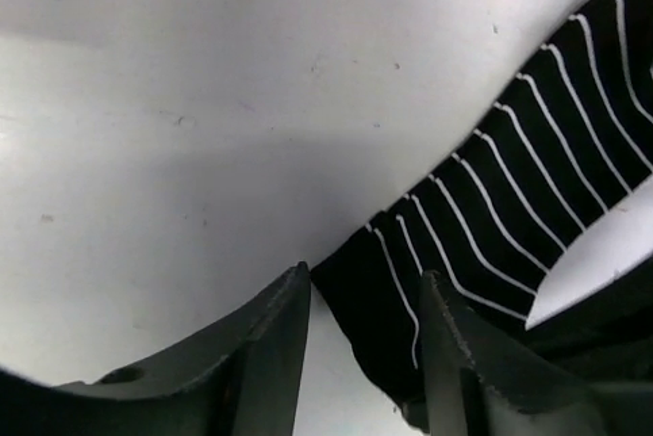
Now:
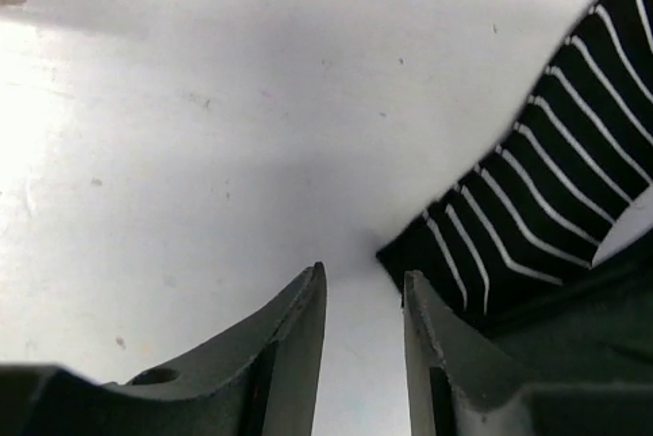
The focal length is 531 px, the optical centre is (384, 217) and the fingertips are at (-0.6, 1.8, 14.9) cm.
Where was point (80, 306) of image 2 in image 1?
[31, 359]
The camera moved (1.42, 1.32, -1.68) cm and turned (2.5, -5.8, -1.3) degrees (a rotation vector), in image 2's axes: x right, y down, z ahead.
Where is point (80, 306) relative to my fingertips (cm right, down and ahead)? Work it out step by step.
Same point in image 1: (31, 359)
Lens distortion: small
With the camera's turn undone = (31, 359) rotated by (-2.5, 5.8, 1.3) degrees = (97, 368)
Disparity in y = 368 - 306 = 62 px
Pixels from centre = 368 - 217 = 151 px
Depth = (focal length * move down - pixels from centre * move ahead) / disparity = (531 * 1.32 - 151 * (-1.68)) / 62 = (700.92 - (-253.68)) / 62 = 954.6 / 62 = 15.4 cm
Right of the camera = (x - centre x) * depth / focal length = (80 - 384) * 15.4 / 531 = -8.8 cm
Down from the camera = (y - centre y) * depth / focal length = (306 - 217) * 15.4 / 531 = 2.6 cm
From the fingertips = (right, down, depth) - fingertips = (-8.8, 2.6, 15.4) - (-0.6, 1.8, 14.9) = (-8.2, 0.8, 0.5) cm
Is that point where the fingertips would close? no
